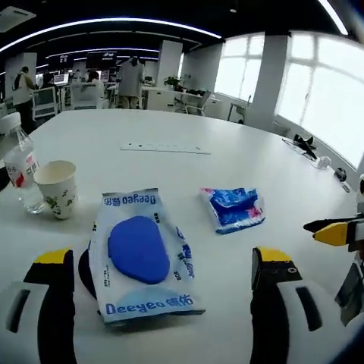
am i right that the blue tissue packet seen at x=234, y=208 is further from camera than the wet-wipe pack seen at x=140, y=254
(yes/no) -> yes
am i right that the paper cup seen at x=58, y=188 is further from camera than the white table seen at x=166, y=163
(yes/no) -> no
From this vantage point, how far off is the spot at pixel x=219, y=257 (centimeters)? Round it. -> around 23 cm
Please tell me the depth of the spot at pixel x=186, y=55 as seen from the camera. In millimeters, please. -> around 5289 mm
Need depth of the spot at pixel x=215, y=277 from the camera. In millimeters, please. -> around 196 mm
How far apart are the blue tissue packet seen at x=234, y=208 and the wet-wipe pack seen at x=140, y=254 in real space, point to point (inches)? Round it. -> around 8 in
